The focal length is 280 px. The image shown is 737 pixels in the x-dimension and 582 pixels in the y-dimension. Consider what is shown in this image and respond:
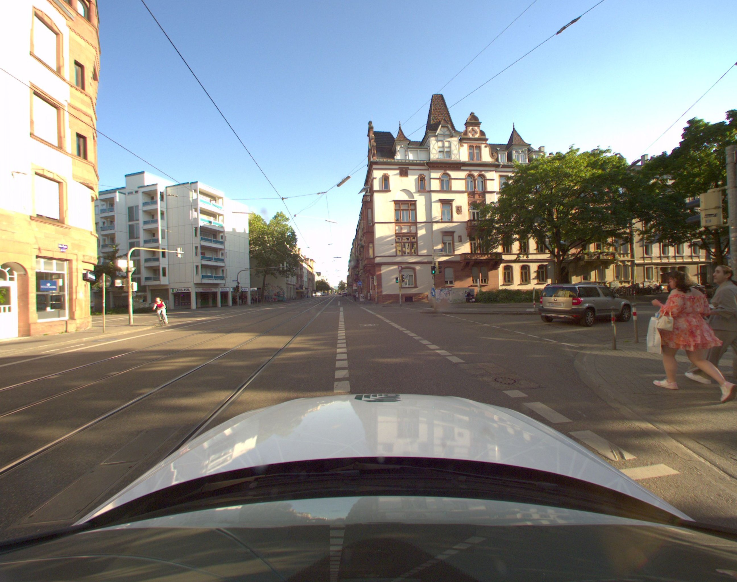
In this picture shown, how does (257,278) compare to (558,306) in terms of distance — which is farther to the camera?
(257,278)

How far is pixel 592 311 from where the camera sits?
10.6 meters

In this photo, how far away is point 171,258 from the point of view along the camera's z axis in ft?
134

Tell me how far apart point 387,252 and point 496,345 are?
26695 mm

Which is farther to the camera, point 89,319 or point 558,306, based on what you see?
point 89,319

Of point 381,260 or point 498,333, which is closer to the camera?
point 498,333

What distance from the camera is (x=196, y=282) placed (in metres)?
39.9

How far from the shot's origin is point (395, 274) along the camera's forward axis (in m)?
33.4

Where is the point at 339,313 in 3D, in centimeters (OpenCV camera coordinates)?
(-253, 174, 2022)

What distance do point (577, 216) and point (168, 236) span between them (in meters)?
50.0

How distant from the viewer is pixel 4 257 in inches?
422

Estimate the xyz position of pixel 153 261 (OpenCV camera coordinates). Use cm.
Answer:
(-3352, -412, 4189)

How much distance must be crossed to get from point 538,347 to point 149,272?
51.8 m

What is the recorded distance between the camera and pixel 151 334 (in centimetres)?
1216

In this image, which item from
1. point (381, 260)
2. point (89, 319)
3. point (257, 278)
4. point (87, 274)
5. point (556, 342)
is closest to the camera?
point (556, 342)

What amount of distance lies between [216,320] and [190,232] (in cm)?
2818

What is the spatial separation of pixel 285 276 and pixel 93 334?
1891 inches

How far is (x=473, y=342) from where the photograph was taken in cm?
789

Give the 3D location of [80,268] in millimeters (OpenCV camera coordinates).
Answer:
(-14731, -1018, 13843)

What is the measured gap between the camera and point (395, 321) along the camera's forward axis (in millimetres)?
13465

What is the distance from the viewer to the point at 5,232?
10.8m

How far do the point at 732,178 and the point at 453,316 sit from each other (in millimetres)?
11145

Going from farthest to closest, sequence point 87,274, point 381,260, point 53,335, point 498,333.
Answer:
point 381,260
point 87,274
point 53,335
point 498,333
